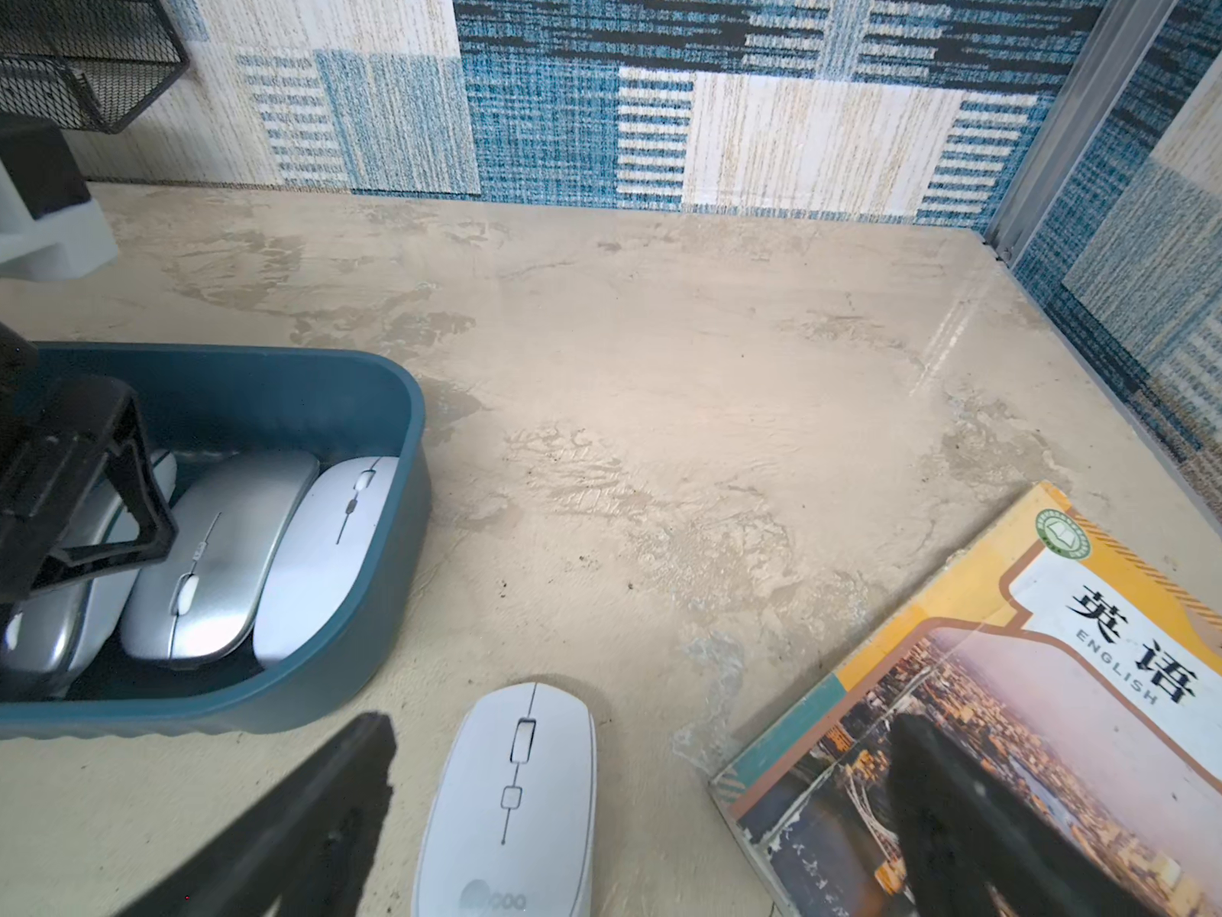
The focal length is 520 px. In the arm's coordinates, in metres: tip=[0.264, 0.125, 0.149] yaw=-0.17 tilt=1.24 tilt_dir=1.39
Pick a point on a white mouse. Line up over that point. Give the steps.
White mouse: at (509, 832)
Spot straight below the gripper: (627, 873)
Offset right in the picture ≈ -0.041 m
Offset up in the picture ≈ 0.006 m
Picture right, in the arm's axes = (cos(yaw), sin(yaw)) = (cos(-0.17), sin(-0.17)) = (0.986, -0.169)
Picture up, in the arm's axes = (-sin(yaw), cos(yaw)) = (0.169, 0.986)
Move = offset right · picture right + offset up · picture up = -0.041 · (0.986, -0.169) + 0.006 · (0.169, 0.986) = (-0.039, 0.013) m
Target = tip + move = (0.264, 0.125) + (-0.039, 0.013) = (0.225, 0.138) m
Length of the move = √((-0.039)² + 0.013²) = 0.041 m
Already lined up (within 0.02 m)? 0.041 ≥ 0.02, so no
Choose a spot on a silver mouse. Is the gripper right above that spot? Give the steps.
Silver mouse: at (193, 597)
Spot straight below the gripper: (627, 873)
Offset right in the picture ≈ -0.191 m
Offset up in the picture ≈ 0.082 m
Picture right, in the arm's axes = (cos(yaw), sin(yaw)) = (cos(-0.17), sin(-0.17)) = (0.986, -0.169)
Picture up, in the arm's axes = (-sin(yaw), cos(yaw)) = (0.169, 0.986)
Move = offset right · picture right + offset up · picture up = -0.191 · (0.986, -0.169) + 0.082 · (0.169, 0.986) = (-0.174, 0.113) m
Target = tip + move = (0.264, 0.125) + (-0.174, 0.113) = (0.090, 0.238) m
Length of the move = √((-0.174)² + 0.113²) = 0.207 m
Lined up (within 0.02 m)? 0.207 ≥ 0.02, so no
